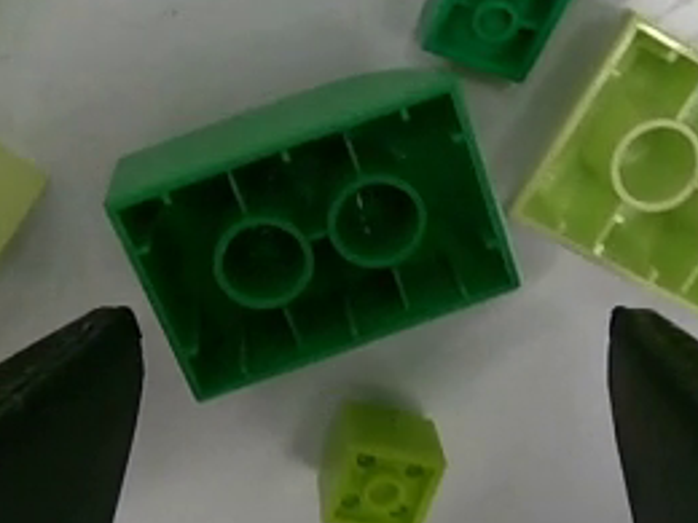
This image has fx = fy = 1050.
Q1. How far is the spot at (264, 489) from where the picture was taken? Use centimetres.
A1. 18.1 cm

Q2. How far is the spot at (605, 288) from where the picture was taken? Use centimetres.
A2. 17.2 cm

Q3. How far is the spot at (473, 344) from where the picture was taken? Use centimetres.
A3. 17.3 cm

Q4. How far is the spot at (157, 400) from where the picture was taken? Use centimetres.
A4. 17.2 cm

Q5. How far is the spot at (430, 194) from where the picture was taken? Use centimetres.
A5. 14.2 cm

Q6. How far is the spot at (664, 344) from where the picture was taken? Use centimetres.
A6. 12.4 cm

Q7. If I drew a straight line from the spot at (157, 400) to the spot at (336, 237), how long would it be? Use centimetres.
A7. 5.1 cm

